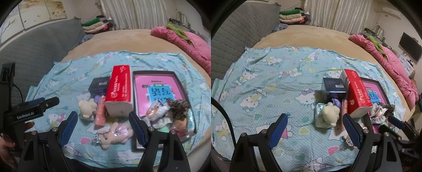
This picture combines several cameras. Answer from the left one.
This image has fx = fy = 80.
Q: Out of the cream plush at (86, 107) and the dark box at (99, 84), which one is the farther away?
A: dark box
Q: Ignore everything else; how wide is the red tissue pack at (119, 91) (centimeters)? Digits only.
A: 7
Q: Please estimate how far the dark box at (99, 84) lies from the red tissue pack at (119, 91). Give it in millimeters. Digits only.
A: 98
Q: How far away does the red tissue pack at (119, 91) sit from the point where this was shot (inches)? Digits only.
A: 9
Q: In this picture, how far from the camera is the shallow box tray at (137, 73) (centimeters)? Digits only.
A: 34
